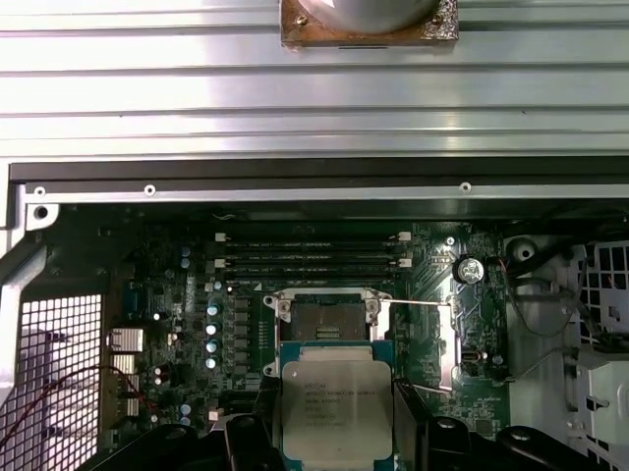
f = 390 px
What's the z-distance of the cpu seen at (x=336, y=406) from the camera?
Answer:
It's roughly 0.149 m from the lens.
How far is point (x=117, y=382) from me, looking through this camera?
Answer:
Roughly 0.291 m.
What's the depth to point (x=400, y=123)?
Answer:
That's 0.341 m.
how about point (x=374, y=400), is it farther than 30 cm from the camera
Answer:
No
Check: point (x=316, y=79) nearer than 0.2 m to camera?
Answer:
No
